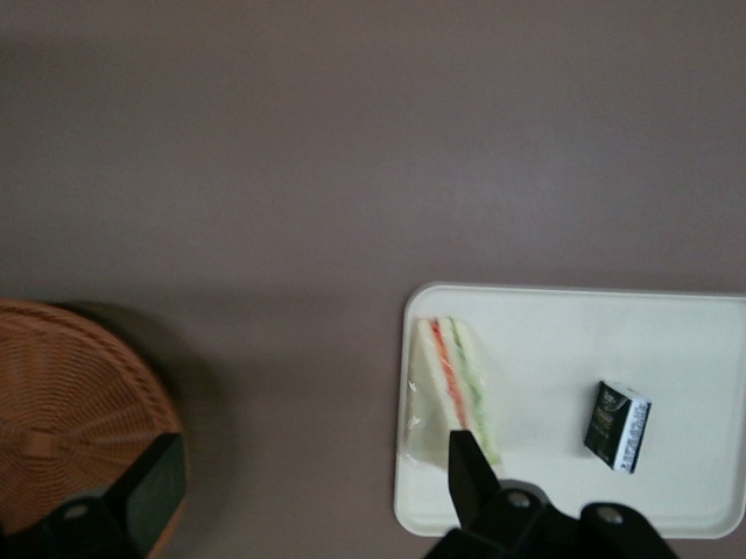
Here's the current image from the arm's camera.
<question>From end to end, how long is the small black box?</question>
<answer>Looks like 7.5 cm.</answer>
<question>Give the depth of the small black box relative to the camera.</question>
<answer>43.0 cm, roughly.</answer>
